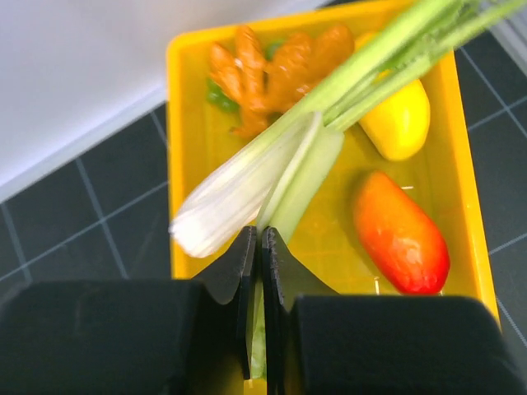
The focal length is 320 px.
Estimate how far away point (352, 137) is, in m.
0.32
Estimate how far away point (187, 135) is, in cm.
29.8
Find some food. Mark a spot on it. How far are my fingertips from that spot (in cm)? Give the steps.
Where the fingertips would meet: pixel (258, 236), depth ≈ 14.9 cm
Food: pixel (399, 238), depth ≈ 25.6 cm
Ahead = object depth − fingertip depth = 25.6 − 14.9 = 10.7 cm
Right of the fingertips ≈ 11.1 cm
Down from the fingertips ≈ 1.5 cm
Straight-line distance = √(ahead² + right² + down²) = √(10.7² + 11.1² + 1.5²) = 15.5 cm
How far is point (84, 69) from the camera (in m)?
0.29
